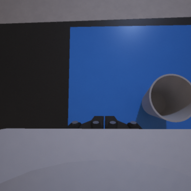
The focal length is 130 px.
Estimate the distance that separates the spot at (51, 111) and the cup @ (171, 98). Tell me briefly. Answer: I get 27.7 centimetres.
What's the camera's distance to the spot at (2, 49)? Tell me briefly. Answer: Estimated at 36.6 centimetres.
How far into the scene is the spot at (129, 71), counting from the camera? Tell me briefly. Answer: Maybe 32.9 centimetres.
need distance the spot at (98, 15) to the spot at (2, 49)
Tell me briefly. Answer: I get 129.0 centimetres.
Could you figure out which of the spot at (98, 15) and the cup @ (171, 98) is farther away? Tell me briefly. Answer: The spot at (98, 15) is farther.
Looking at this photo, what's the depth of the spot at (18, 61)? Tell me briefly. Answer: Estimated at 35.7 centimetres.
